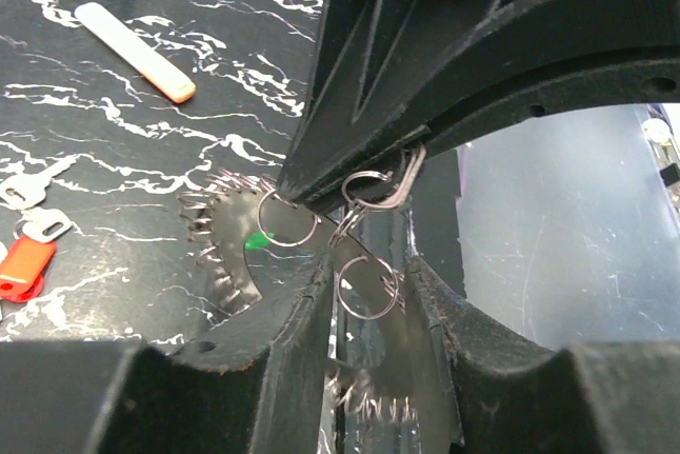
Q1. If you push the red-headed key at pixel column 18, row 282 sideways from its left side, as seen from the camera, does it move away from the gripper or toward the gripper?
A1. Toward the gripper

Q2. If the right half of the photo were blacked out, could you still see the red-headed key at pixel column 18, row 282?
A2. Yes

